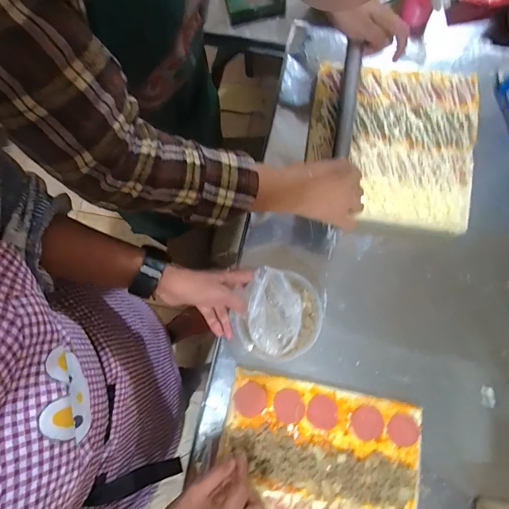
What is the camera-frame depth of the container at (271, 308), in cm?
43.4
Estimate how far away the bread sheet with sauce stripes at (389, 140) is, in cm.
54.8
